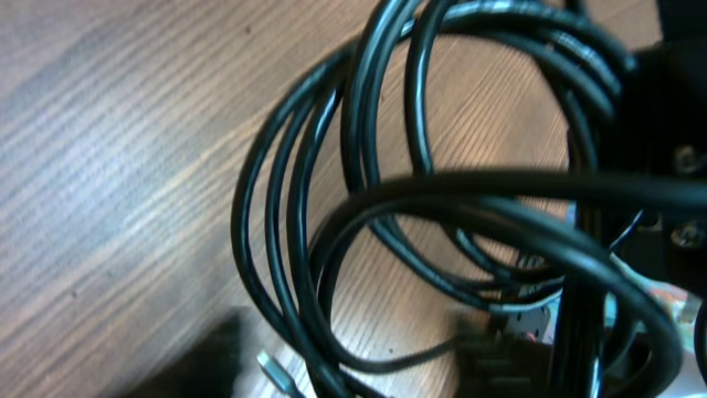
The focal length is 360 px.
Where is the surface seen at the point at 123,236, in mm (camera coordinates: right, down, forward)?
(-169, 27, 260)

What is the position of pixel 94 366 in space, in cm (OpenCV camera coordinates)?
(-17.6, 11.3, 24.0)

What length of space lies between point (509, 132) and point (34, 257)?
54.7cm

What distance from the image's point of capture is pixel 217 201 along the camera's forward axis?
298mm

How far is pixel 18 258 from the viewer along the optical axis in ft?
0.75

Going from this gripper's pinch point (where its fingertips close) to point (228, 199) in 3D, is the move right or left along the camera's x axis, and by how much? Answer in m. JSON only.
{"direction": "left", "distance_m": 0.106}

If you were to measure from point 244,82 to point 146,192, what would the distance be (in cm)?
12.9

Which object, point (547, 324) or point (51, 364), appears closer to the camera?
point (51, 364)

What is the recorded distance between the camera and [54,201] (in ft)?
0.79

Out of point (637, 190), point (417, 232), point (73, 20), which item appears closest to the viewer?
point (637, 190)

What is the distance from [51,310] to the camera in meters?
0.23

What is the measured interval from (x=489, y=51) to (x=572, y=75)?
47.9cm

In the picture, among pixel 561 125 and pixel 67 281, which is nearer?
pixel 67 281

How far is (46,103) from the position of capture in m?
0.25

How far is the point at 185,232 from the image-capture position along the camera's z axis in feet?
0.93

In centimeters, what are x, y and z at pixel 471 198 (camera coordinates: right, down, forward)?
(2.8, 0.0, 8.8)

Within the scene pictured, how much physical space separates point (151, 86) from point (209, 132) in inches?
2.14

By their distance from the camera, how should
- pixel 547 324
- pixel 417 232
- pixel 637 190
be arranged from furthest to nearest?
1. pixel 547 324
2. pixel 417 232
3. pixel 637 190

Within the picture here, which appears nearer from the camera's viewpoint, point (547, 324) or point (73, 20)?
point (73, 20)

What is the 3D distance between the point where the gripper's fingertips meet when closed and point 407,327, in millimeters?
308

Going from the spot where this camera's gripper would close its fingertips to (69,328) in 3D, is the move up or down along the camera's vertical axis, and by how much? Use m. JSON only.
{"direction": "down", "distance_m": 0.052}

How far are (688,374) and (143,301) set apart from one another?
1.332 feet

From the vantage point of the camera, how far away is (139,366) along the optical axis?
0.25m

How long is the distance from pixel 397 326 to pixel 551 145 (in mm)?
414

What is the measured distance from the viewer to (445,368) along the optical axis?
1.313 ft

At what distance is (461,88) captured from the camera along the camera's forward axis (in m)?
0.49

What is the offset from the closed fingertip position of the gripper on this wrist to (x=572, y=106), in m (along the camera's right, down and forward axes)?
(0.073, -0.064, 0.023)
